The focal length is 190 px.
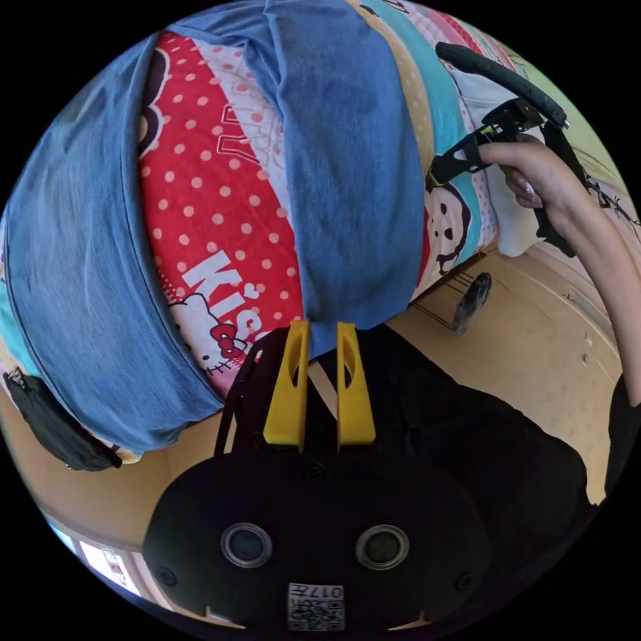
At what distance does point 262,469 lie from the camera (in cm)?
4.6

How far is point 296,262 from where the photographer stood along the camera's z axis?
19.8 centimetres

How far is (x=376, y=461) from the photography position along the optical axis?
4.9 cm

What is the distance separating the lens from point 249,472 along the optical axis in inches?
1.76

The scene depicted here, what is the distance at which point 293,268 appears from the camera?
0.201 metres

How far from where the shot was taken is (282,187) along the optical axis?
0.146 meters

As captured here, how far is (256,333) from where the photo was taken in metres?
0.224
